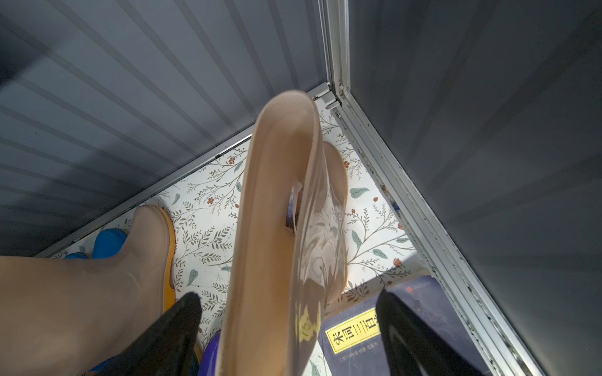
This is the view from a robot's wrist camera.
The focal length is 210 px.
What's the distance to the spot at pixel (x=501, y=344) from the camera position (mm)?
295 millimeters
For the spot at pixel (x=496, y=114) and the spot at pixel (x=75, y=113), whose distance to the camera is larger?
The spot at pixel (x=75, y=113)
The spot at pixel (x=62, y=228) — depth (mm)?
531 millimeters
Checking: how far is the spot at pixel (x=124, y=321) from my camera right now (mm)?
315 millimeters
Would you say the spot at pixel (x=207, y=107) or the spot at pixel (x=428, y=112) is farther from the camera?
The spot at pixel (x=207, y=107)
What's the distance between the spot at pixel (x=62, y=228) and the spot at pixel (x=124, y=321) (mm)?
404 millimeters
